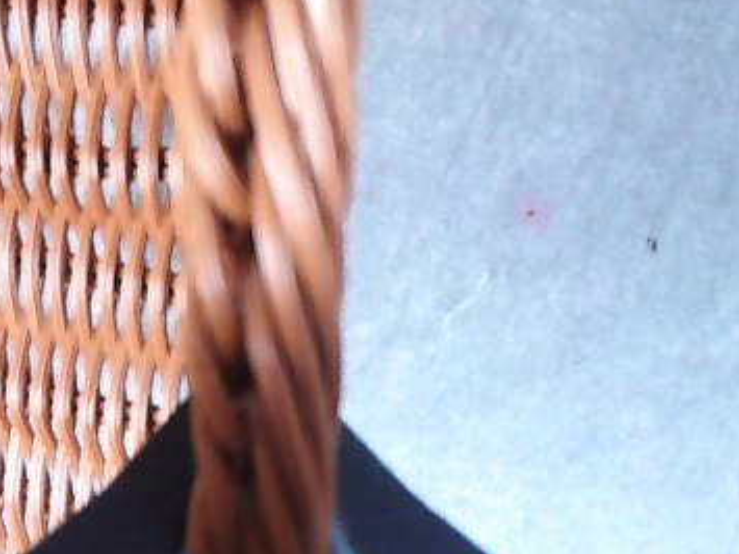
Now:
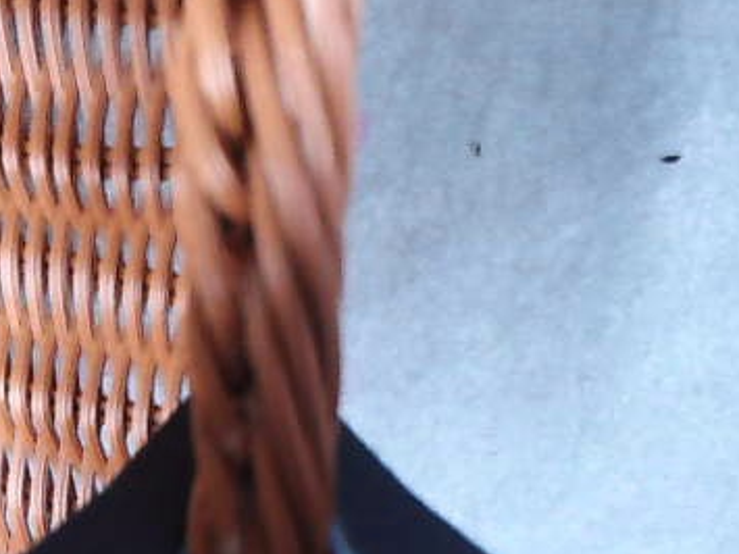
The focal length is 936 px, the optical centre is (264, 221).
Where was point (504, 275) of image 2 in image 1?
[671, 368]
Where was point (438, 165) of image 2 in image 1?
[613, 256]
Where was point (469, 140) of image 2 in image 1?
[647, 236]
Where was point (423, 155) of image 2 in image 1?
[600, 245]
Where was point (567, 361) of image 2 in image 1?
[728, 460]
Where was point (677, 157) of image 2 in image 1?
out of view
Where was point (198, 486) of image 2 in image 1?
on the gripper
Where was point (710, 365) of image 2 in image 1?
out of view
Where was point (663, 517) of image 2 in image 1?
out of view
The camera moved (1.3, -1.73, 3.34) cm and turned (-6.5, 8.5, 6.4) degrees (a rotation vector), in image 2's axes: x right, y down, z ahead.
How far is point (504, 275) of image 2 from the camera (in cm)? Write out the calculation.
In image 1: (671, 368)
Lens distortion: small
Corrected for the turn = (671, 368) rotated by (6.5, -8.5, -6.4) degrees = (519, 220)
Disparity in y = 220 − 275 = -55 px
Pixels from centre = 220 − 221 = -1 px
Depth = (focal length × move down − pixels from centre × move ahead) ÷ disparity = (936 × (-1.73) − (-1) × 3.34) ÷ (-55) = (-1619.28 − (-3.34)) ÷ (-55) = -1615.94 ÷ (-55) = 29.4 cm
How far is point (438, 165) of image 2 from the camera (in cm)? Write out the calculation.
In image 1: (613, 256)
Lens distortion: small
Corrected for the turn = (613, 256) rotated by (6.5, -8.5, -6.4) degrees = (459, 120)
Disparity in y = 120 − 165 = -45 px
Pixels from centre = 120 − 221 = -101 px
Depth = (focal length × move down − pixels from centre × move ahead) ÷ disparity = (936 × (-1.73) − (-101) × 3.34) ÷ (-45) = (-1619.28 − (-337.34)) ÷ (-45) = -1281.94 ÷ (-45) = 28.5 cm
